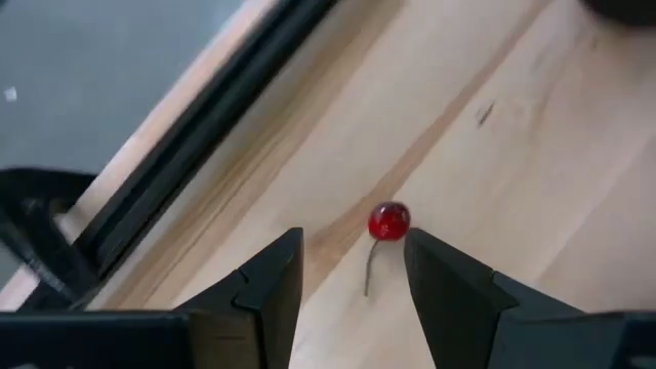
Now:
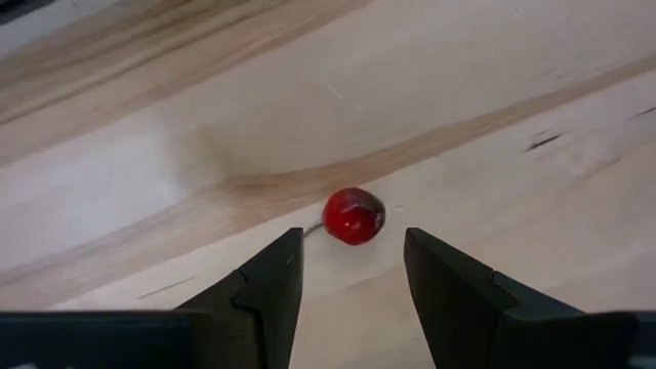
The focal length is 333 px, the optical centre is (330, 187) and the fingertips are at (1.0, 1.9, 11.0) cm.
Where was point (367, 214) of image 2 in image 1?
[394, 213]
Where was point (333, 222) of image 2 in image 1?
[375, 229]
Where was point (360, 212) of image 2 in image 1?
[388, 212]
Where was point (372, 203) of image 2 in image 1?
[395, 205]
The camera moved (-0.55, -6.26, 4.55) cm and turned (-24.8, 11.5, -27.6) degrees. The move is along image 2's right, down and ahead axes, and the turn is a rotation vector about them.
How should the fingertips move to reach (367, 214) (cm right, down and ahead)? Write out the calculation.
Match in image 1: (394, 213)
Lens distortion: small
Corrected for the turn = (394, 213) rotated by (24.8, -11.5, 27.6) degrees = (345, 82)
Disparity in y = 82 - 214 = -132 px
Pixels from centre = 82 - 187 = -105 px
Depth = (focal length · move down - pixels from centre · move ahead) / disparity = (333 · (-6.26) - (-105) · 4.55) / (-132) = (-2084.58 - (-477.75)) / (-132) = -1606.83 / (-132) = 12.2 cm
Right of the camera = (x - centre x) · depth / focal length = (367 - 330) · 12.2 / 333 = 1.4 cm
Down from the camera = (y - centre y) · depth / focal length = (214 - 187) · 12.2 / 333 = 1.0 cm
From the fingertips = (right, down, depth) - fingertips = (1.4, 1.0, 12.2) - (1.0, 1.9, 11.0) = (0.4, -0.9, 1.2) cm
Between the fingers? maybe
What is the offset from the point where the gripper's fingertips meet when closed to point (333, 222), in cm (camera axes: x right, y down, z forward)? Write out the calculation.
Match in image 1: (375, 229)
Lens distortion: small
Corrected for the turn = (375, 229) rotated by (24.8, -11.5, 27.6) degrees = (320, 87)
Disparity in y = 87 - 222 = -135 px
Pixels from centre = 87 - 187 = -100 px
Depth = (focal length · move down - pixels from centre · move ahead) / disparity = (333 · (-6.26) - (-100) · 4.55) / (-135) = (-2084.58 - (-455)) / (-135) = -1629.58 / (-135) = 12.1 cm
Right of the camera = (x - centre x) · depth / focal length = (333 - 330) · 12.1 / 333 = 0.1 cm
Down from the camera = (y - centre y) · depth / focal length = (222 - 187) · 12.1 / 333 = 1.3 cm
From the fingertips = (right, down, depth) - fingertips = (0.1, 1.3, 12.1) - (1.0, 1.9, 11.0) = (-0.9, -0.6, 1.1) cm
Between the fingers? maybe
